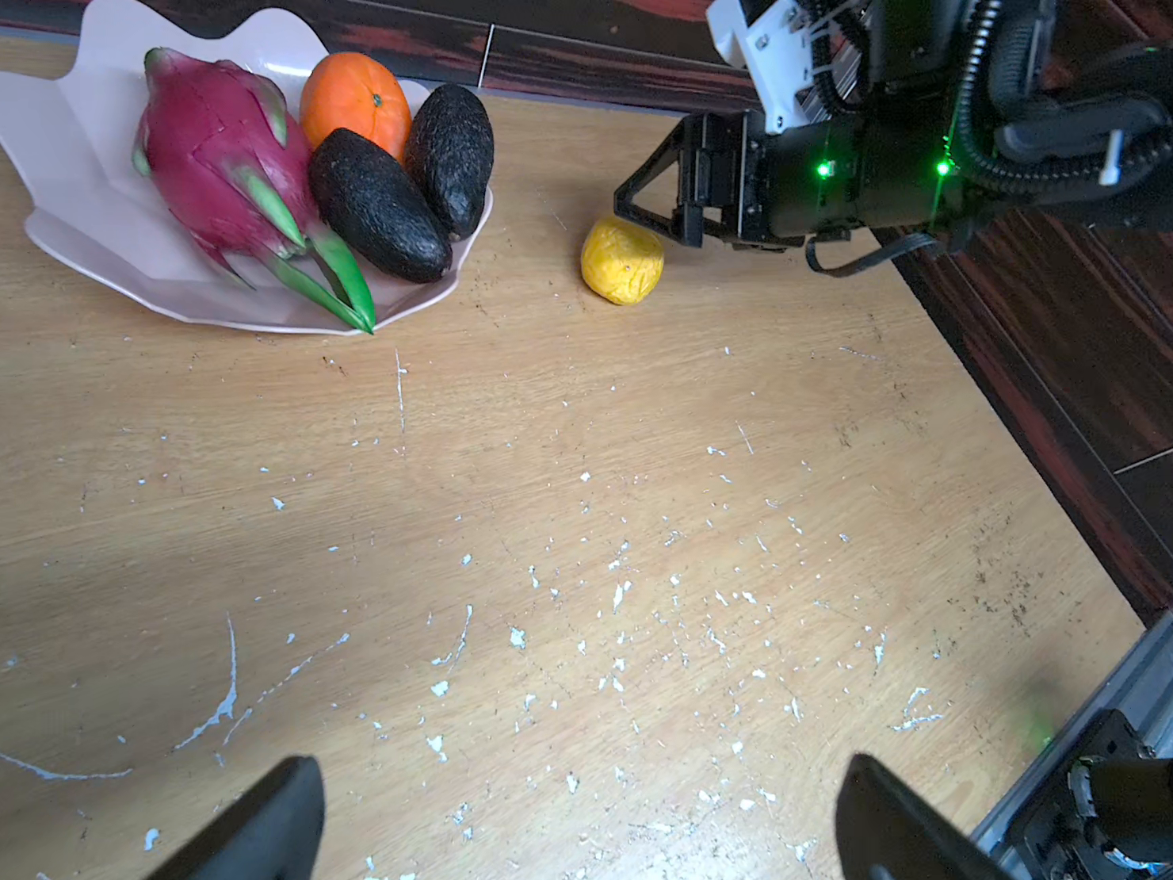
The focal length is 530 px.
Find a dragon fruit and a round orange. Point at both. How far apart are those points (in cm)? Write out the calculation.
Dragon fruit: at (219, 150), depth ≈ 26.4 cm
Round orange: at (352, 93), depth ≈ 30.5 cm
Difference across the image ≈ 7.3 cm
Depth difference = 30.5 − 26.4 = 4.1 cm
Total distance = √(difference across the image² + depth difference²) = √(7.3² + 4.1²) = 8.4 cm
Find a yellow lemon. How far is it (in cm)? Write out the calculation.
Location: (621, 252)
Opposite edges: (584, 243), (658, 280)
Span in the image = √((658 − 584)² + (280 − 243)²) = 83 px
True span ≈ 6.5 cm
Distance = focal length × true span ÷ span in the image = 530 × 6.5 ÷ 83 = 41.5 cm
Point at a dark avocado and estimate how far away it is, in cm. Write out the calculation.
Location: (372, 206)
Opposite edges: (348, 243), (410, 180)
Span in the image = √((410 − 348)² + (243 − 180)²) = 88 px
True span ≈ 4.7 cm
Distance = focal length × true span ÷ span in the image = 530 × 4.7 ÷ 88 = 28.3 cm
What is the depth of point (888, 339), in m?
0.618
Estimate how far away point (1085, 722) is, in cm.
45.9
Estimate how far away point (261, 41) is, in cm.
34.3
